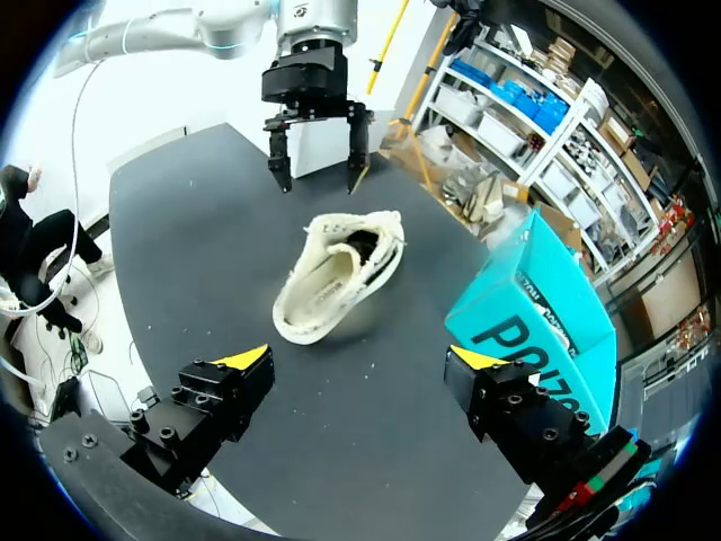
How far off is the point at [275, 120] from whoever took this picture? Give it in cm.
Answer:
23.8 centimetres.
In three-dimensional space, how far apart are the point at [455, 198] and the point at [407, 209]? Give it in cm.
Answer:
142.0 centimetres.
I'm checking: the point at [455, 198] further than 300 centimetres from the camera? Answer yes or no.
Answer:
No.
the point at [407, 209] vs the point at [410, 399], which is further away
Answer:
The point at [407, 209].
